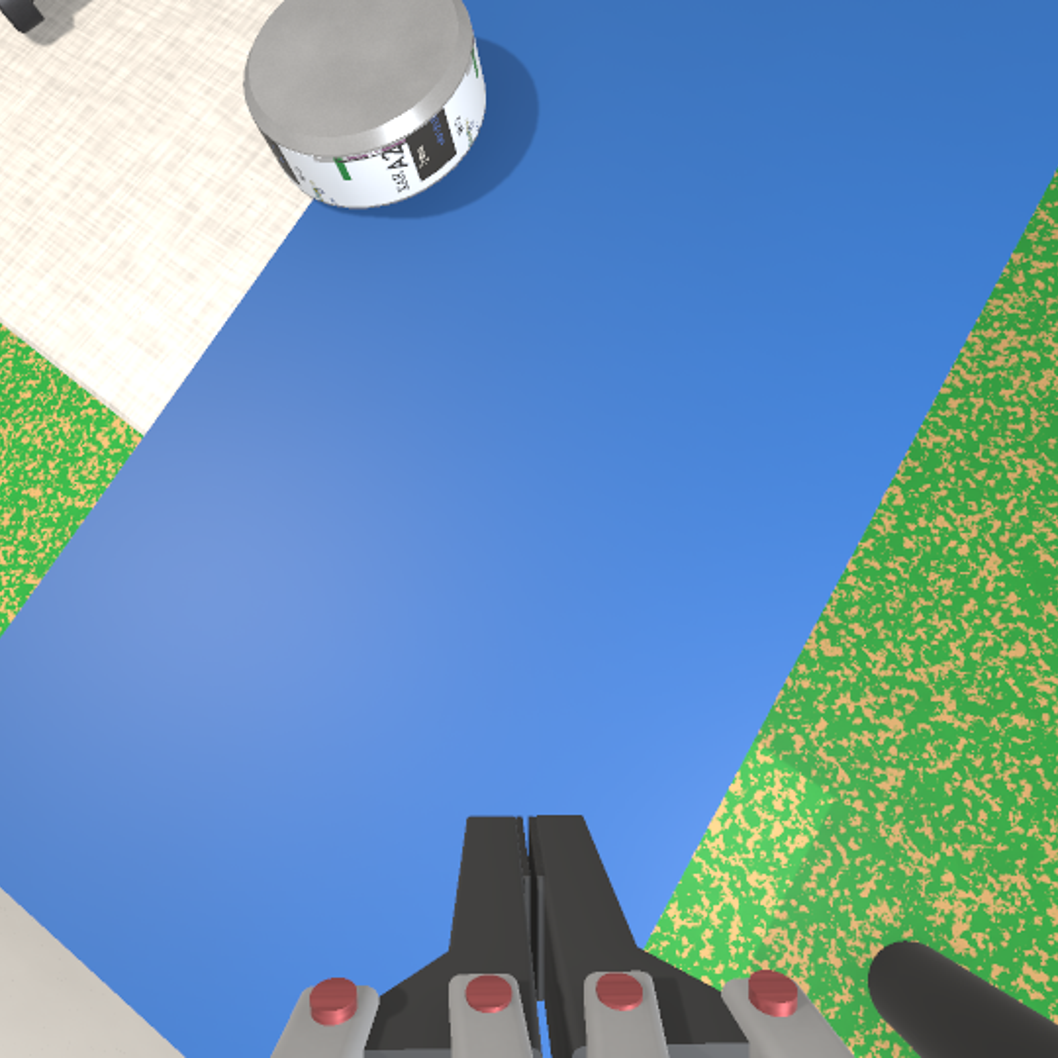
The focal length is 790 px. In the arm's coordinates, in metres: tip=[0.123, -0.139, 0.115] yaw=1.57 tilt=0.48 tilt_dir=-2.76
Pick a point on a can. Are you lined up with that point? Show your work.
Can: at (367, 95)
Where the gripper would land: (576, 822)
Offset right in the picture ~ -0.056 m
Offset up in the picture ~ 0.236 m
Picture right, in the arm's axes = (cos(yaw), sin(yaw)) = (cos(1.57), sin(1.57)) = (0.001, 1.000)
Picture up, in the arm's axes = (-sin(yaw), cos(yaw)) = (-1.000, 0.001)
Move = offset right * picture right + offset up * picture up = -0.056 * (0.001, 1.000) + 0.236 * (-1.000, 0.001) = (-0.236, -0.056) m
Target = tip + move = (0.123, -0.139) + (-0.236, -0.056) = (-0.113, -0.195) m
Distance to move = sqrt((-0.236)**2 + (-0.056)**2) = 0.243 m
Lined up (within 0.02 m)? 0.243 >= 0.02, so no
